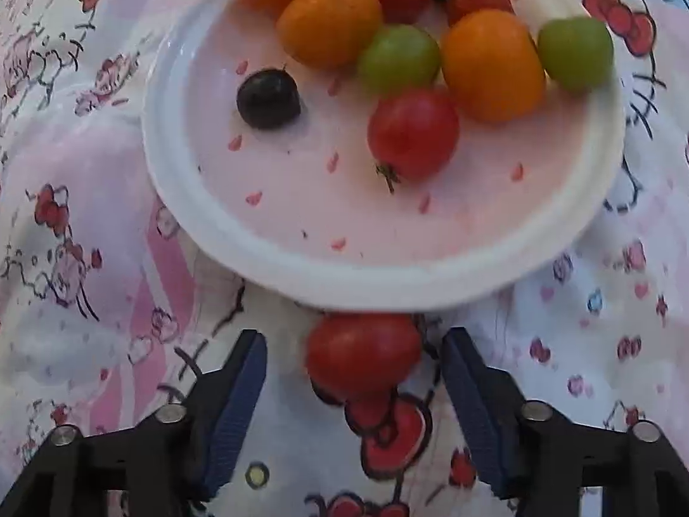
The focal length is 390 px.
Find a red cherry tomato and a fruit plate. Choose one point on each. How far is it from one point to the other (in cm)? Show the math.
Red cherry tomato: at (357, 355), depth ~ 10.7 cm
Fruit plate: at (293, 207), depth ~ 14.5 cm
Difference in the image plane ~ 5.0 cm
Depth difference = 14.5 - 10.7 = 3.8 cm
Straight-line distance = sqrt(difference in the image plane**2 + depth difference**2) = sqrt(5.0**2 + 3.8**2) = 6.3 cm
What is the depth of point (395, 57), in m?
0.133
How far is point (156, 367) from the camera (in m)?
0.131
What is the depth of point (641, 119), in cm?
13.2
